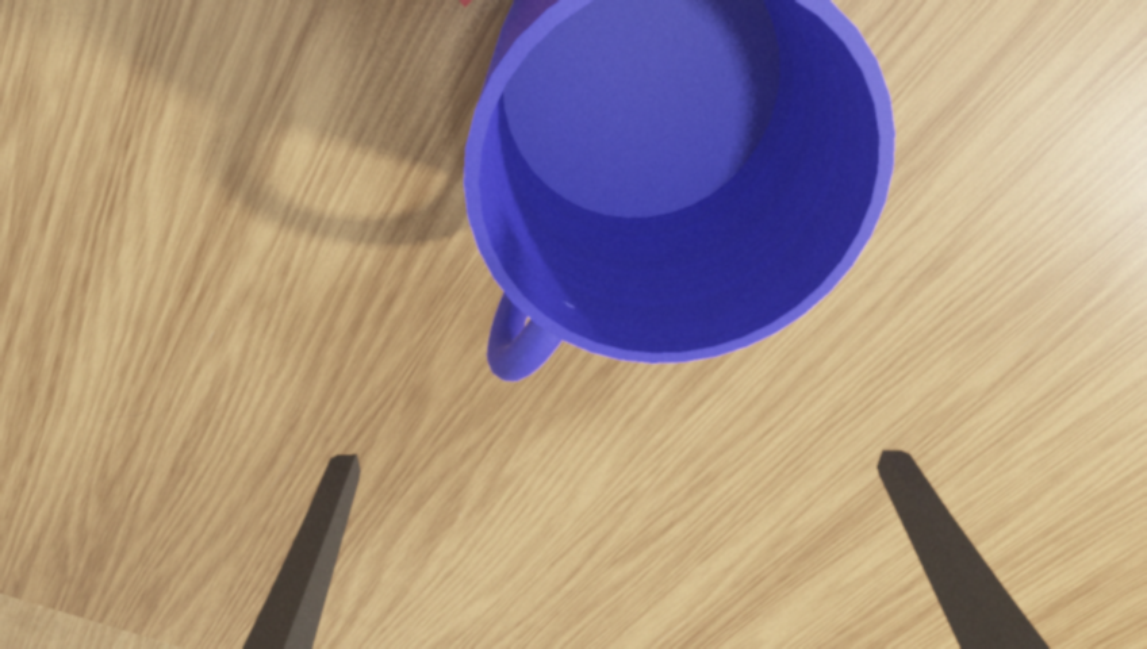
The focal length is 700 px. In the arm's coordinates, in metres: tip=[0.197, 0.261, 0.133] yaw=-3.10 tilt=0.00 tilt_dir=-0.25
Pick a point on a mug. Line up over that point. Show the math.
Mug: pixel (671, 173)
Spot straight below the gripper: (596, 221)
Offset right in the image ≈ 0.024 m
Offset up in the image ≈ 0.018 m
Image right, in the arm's axes = (cos(yaw), sin(yaw)) = (cos(-3.10), sin(-3.10)) = (-0.999, -0.042)
Image up, in the arm's axes = (-sin(yaw), cos(yaw)) = (0.042, -0.999)
Move = offset right * image right + offset up * image up = 0.024 * (-0.999, -0.042) + 0.018 * (0.042, -0.999) = (-0.023, -0.019) m
Goal = tip + move = (0.197, 0.261) + (-0.023, -0.019) = (0.174, 0.242) m
Distance to move = sqrt((-0.023)^2 + (-0.019)^2) = 0.030 m
Lined up to begin with (within 0.02 m)? 0.030 >= 0.02, so no
